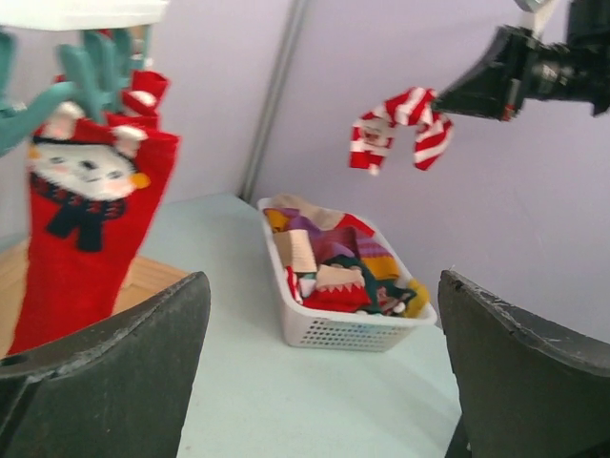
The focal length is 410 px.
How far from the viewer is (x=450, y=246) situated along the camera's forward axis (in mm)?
836

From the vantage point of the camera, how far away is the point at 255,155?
104.0 centimetres

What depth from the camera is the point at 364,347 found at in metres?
0.672

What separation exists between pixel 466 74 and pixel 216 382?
50.1cm

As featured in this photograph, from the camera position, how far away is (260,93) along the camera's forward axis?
955 mm

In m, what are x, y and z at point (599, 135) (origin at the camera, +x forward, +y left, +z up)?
(0.655, -0.493, 0.158)

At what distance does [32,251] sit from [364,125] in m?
0.383

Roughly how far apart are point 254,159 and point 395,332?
59.1 cm

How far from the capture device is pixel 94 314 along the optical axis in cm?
30.9

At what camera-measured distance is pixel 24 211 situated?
26.06 inches

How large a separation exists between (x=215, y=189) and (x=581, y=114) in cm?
77.5

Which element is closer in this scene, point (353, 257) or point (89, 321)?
point (89, 321)

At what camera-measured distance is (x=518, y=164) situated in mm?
734

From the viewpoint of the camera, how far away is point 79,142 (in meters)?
0.250

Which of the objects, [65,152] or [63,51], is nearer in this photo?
[63,51]

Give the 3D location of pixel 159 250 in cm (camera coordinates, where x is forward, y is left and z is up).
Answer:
(75.2, 26.1, -3.9)

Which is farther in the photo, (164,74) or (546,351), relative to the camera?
(164,74)
